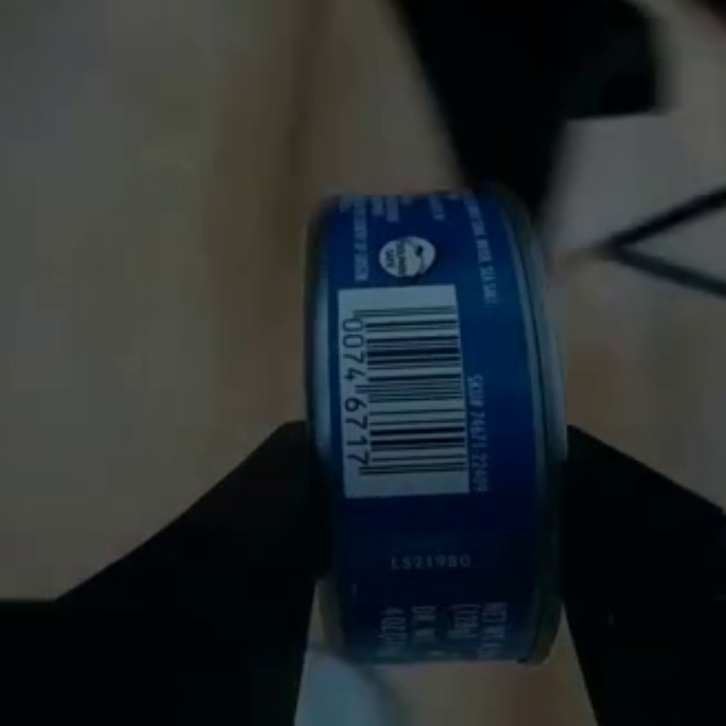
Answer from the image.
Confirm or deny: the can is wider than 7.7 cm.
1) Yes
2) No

2

